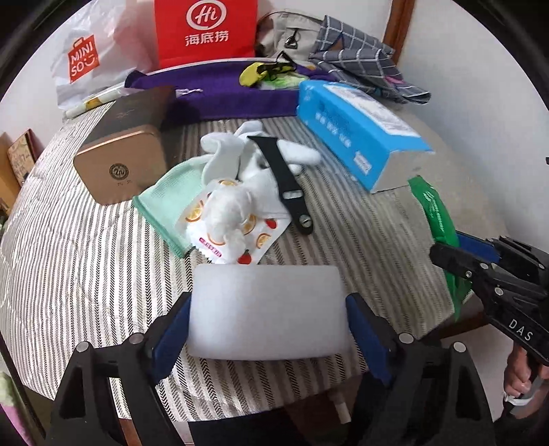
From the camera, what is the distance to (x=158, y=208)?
14.3 centimetres

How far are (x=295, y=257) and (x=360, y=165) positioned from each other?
11.2 cm

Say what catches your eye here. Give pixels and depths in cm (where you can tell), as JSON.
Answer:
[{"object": "cloth", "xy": [165, 199], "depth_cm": 14.6}, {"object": "plush", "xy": [230, 206], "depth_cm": 11.9}, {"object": "foam block", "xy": [268, 312], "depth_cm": 9.8}, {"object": "bed", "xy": [69, 261]}]

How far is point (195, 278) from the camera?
4.08 inches

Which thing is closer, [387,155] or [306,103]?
[387,155]

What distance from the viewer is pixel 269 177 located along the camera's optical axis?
15.4cm

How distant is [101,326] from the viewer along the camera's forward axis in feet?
0.339

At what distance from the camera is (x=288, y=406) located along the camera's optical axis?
10.1 cm

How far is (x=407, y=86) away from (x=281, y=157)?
1.557 ft

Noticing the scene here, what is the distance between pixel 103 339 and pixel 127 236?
0.272 ft

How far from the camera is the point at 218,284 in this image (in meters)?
0.103

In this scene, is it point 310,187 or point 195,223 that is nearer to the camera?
point 195,223

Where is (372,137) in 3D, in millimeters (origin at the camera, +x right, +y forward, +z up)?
(86, 148, 85)

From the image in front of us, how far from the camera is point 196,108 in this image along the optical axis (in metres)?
0.208

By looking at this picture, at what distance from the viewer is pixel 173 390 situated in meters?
0.093

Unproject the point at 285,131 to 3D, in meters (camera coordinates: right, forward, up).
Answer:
(0.018, 0.231, 0.128)

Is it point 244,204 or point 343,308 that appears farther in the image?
point 244,204

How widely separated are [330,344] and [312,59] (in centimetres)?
53.1
